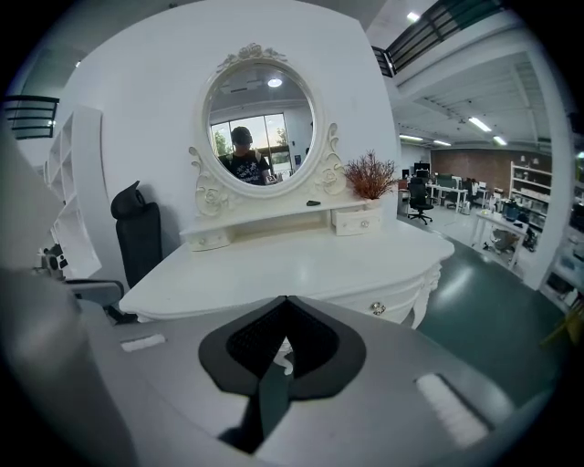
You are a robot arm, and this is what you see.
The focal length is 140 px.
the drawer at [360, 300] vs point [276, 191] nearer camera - the drawer at [360, 300]
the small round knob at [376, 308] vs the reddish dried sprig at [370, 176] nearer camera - the small round knob
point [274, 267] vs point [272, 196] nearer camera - point [274, 267]
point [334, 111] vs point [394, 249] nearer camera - point [394, 249]
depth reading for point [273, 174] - 0.567 m
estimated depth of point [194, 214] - 0.566 m
